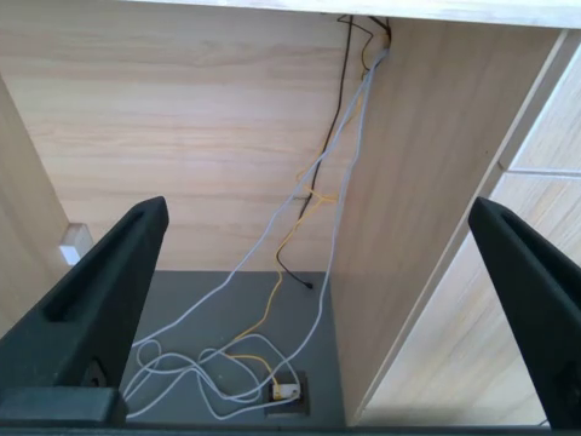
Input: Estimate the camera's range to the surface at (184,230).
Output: 42.9 inches
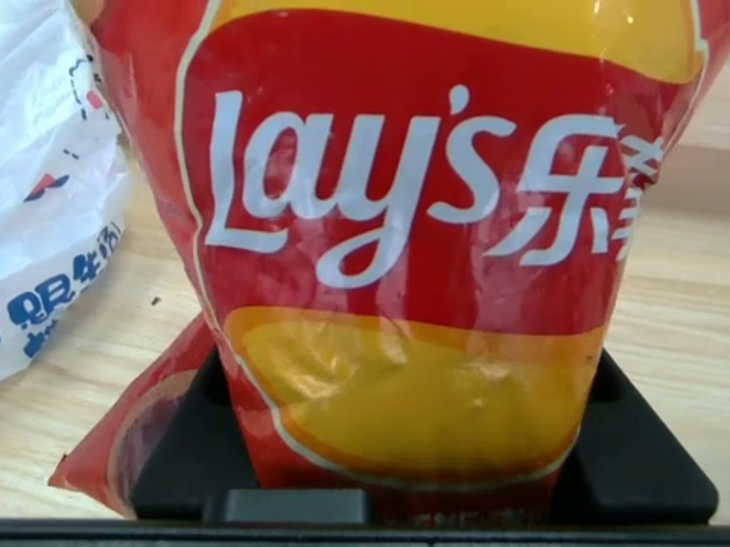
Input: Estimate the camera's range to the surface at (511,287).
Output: 2.4 inches
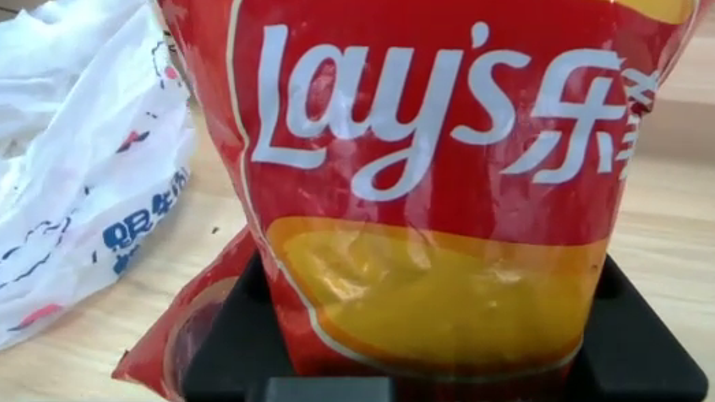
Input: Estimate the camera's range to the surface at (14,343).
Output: 10.3 inches
